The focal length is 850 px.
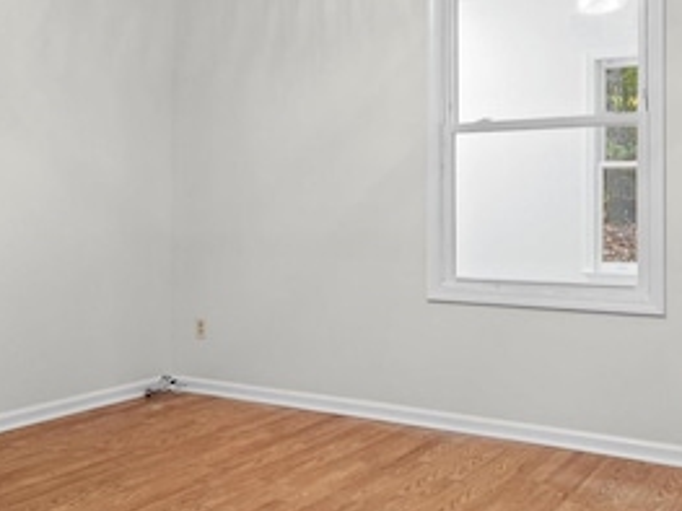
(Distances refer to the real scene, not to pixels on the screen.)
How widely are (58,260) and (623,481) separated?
109 inches

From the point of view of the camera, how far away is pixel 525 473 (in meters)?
3.35

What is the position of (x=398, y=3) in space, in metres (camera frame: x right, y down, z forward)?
(0.28, -1.25, 4.14)

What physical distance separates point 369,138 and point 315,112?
35cm

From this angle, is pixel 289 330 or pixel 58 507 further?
pixel 289 330

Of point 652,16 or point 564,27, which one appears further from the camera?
point 564,27

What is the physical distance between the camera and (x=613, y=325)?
363cm

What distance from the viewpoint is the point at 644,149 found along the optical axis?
357 centimetres

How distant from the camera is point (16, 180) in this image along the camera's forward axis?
397cm

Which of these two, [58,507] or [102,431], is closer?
[58,507]

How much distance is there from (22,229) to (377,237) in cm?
173

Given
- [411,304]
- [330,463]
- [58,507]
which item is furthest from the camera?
[411,304]

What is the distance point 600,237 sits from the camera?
15.0 feet

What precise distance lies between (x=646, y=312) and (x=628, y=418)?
45cm

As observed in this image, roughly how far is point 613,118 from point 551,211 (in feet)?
4.50

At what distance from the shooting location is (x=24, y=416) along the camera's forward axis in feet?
13.2

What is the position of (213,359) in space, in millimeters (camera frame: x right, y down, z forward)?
(-715, 570, 4754)

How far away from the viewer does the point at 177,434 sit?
12.8 feet

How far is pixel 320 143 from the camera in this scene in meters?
4.40

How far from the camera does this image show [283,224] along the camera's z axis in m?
4.52

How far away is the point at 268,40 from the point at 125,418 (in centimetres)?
210

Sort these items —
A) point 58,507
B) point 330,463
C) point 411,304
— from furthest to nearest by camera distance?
point 411,304 → point 330,463 → point 58,507

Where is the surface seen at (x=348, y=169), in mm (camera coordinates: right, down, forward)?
(36, -446, 4327)
